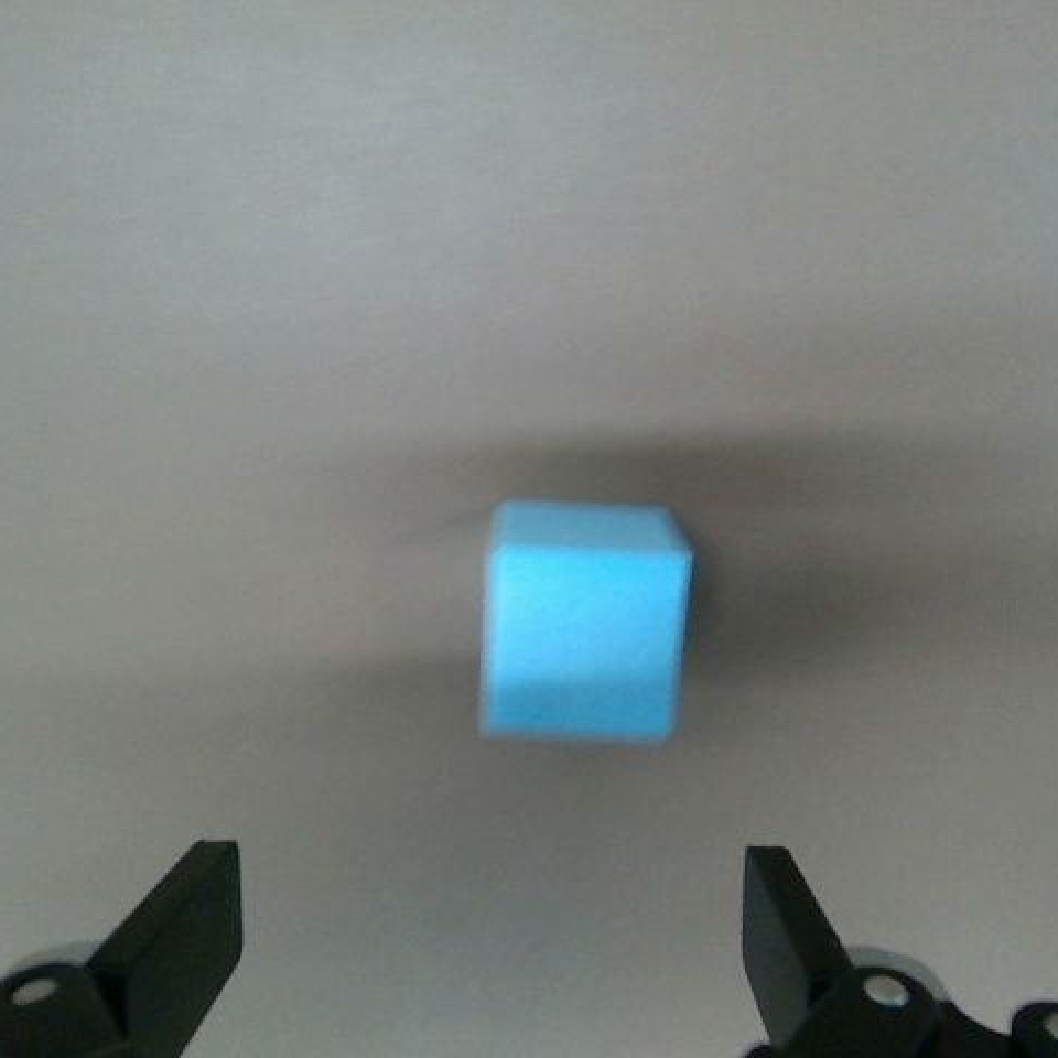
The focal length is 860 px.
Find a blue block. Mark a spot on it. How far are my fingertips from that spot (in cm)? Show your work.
Where the fingertips would meet: pixel (495, 861), depth ≈ 16.4 cm
Blue block: pixel (587, 618), depth ≈ 22.4 cm
Forward = object depth − fingertip depth = 22.4 − 16.4 = 6.0 cm
Right of the fingertips ≈ 2.0 cm
Down from the fingertips ≈ -4.1 cm
Total distance = √(forward² + right² + down²) = √(6.0² + 2.0² + (-4.1)²) = 7.5 cm
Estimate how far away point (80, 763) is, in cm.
33.3
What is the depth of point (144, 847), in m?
0.342
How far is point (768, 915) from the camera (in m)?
0.132
